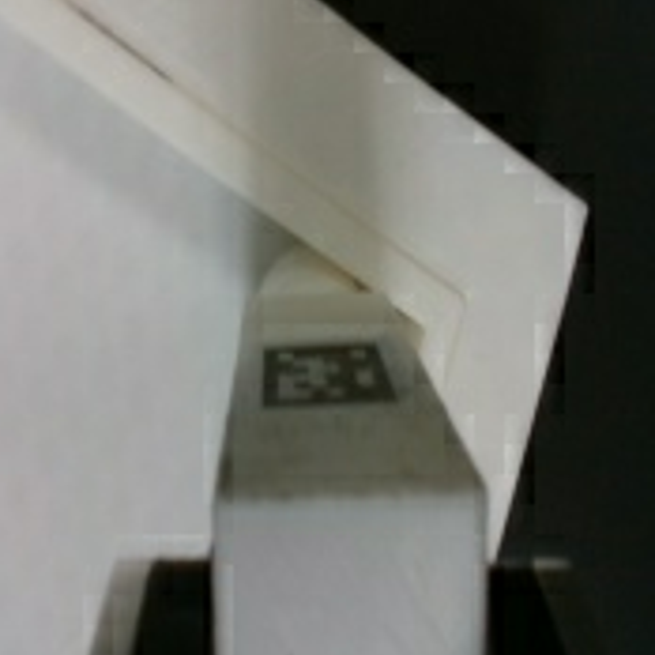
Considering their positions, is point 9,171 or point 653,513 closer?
point 9,171

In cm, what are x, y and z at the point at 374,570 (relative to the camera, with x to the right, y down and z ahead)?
(0.5, 1.5, 6.5)

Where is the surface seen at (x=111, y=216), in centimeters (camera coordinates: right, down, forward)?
(-5.6, -1.6, 15.0)

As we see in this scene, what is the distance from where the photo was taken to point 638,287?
0.164 m

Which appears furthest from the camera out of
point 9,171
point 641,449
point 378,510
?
point 641,449

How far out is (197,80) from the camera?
4.81 inches

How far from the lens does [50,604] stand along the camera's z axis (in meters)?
0.164

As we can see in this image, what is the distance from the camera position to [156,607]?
0.249ft

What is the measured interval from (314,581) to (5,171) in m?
0.121

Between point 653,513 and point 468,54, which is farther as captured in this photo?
point 653,513

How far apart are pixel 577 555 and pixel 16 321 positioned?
0.157 metres

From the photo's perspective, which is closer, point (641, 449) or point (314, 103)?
point (314, 103)

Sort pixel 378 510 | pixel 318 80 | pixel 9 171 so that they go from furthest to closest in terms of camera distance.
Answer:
1. pixel 9 171
2. pixel 318 80
3. pixel 378 510

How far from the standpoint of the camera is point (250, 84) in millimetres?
123

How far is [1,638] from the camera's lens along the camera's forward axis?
16.4 cm

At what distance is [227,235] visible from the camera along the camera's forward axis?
15.4cm

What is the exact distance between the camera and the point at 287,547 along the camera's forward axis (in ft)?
0.208

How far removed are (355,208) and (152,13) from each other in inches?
1.90

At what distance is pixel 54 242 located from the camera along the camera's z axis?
150mm

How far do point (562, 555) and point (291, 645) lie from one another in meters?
0.130

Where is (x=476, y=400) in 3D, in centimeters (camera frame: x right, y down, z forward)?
(3.3, 0.9, 13.6)

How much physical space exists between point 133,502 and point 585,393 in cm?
12.5

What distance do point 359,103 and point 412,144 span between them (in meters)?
0.012
